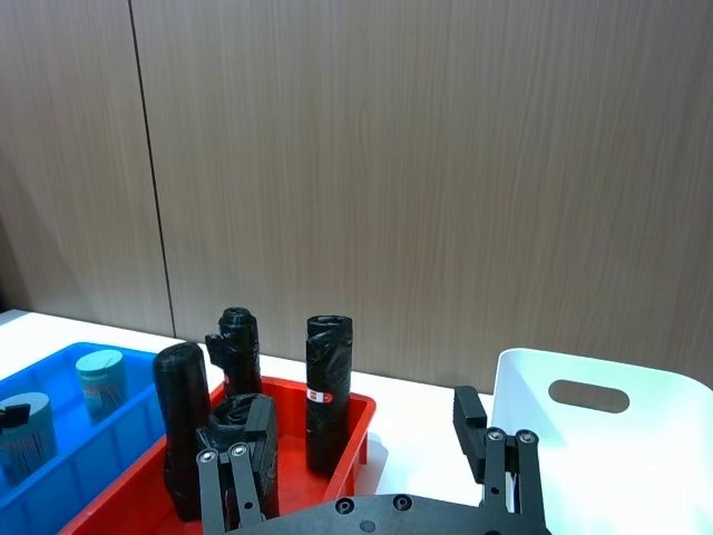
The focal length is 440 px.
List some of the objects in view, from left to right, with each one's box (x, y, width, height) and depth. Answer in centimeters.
- blue plastic bin: [0, 342, 165, 193]; 40.8 cm
- teal cylindrical container: [0, 392, 57, 94]; 41.5 cm
- red plastic bin: [61, 378, 314, 157]; 36.7 cm
- teal cylindrical container: [76, 350, 50, 72]; 49.2 cm
- black plastic bag roll: [153, 342, 56, 180]; 35.6 cm
- black plastic bag roll: [205, 308, 57, 89]; 44.3 cm
- black plastic bag roll: [305, 315, 47, 160]; 41.6 cm
- white plastic bin: [492, 349, 221, 186]; 45.5 cm

